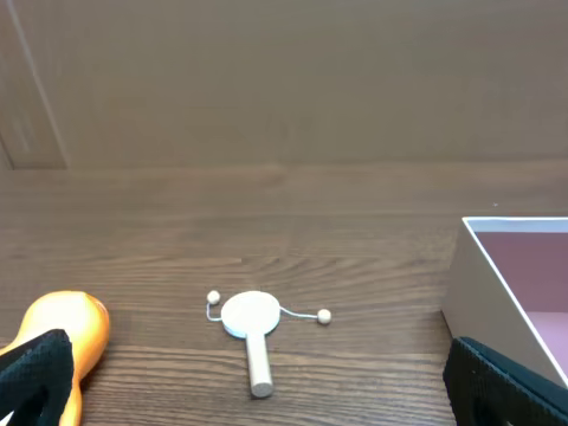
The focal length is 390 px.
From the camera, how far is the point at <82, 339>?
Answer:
25.4 cm
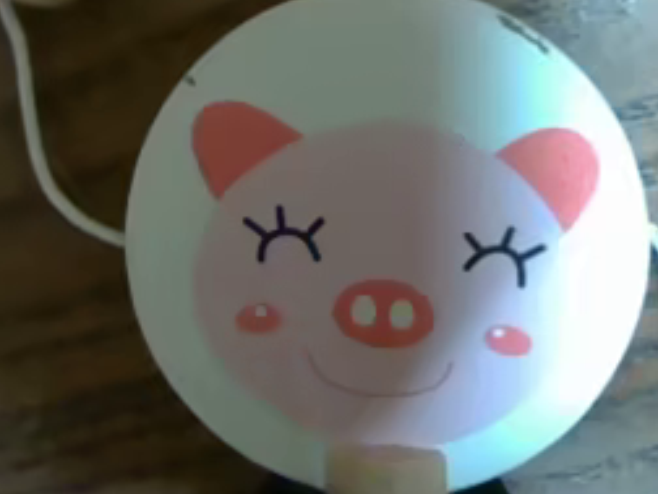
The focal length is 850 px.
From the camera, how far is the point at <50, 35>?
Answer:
9.0 cm
